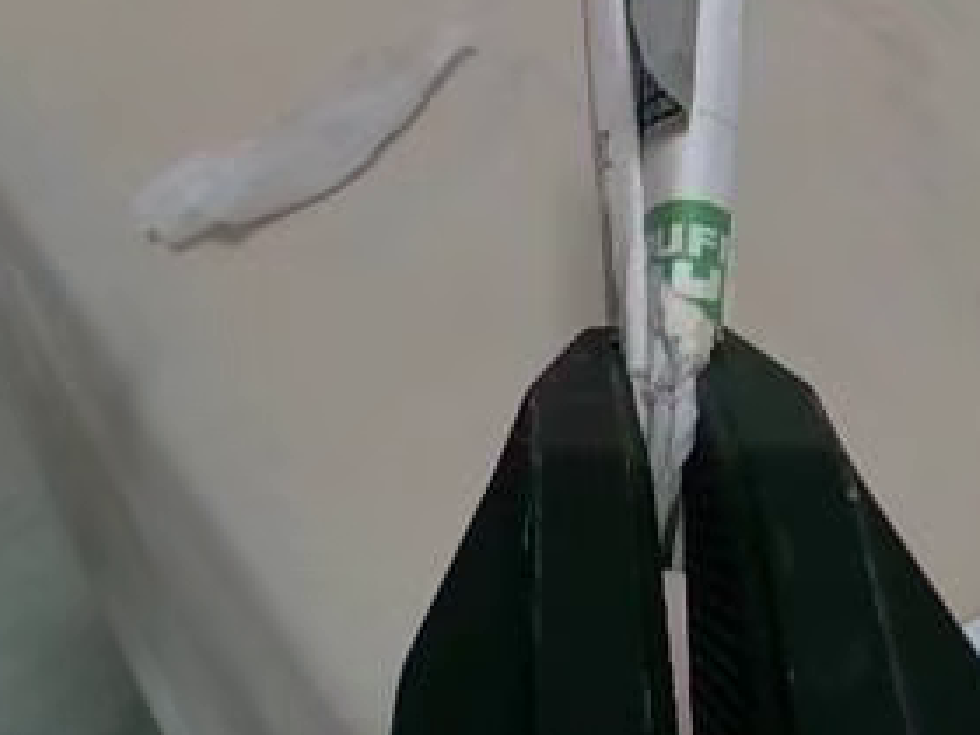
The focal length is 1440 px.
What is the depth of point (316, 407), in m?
0.424
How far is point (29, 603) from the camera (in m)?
0.887
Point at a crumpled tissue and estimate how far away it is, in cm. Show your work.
Location: (302, 145)
Endpoints: (145, 232), (438, 90)
Apparent size = √((438 − 145)² + (232 − 90)²) = 326 px
Real size ≈ 10.7 cm
Depth = focal length × real size ÷ apparent size = 1440 × 10.7 ÷ 326 = 47.3 cm
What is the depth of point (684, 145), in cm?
9.7
